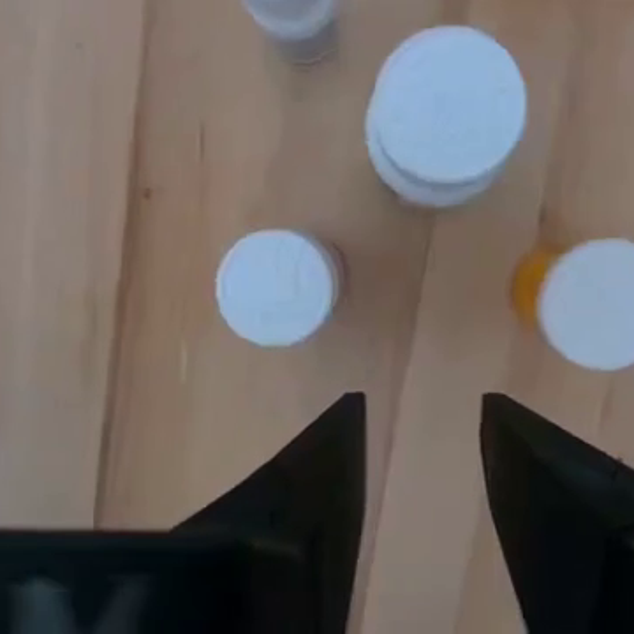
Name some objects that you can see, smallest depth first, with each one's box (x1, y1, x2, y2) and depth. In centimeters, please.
1. white capped bottle: [366, 26, 527, 208], 16.8 cm
2. white capped bottle: [215, 229, 343, 347], 19.0 cm

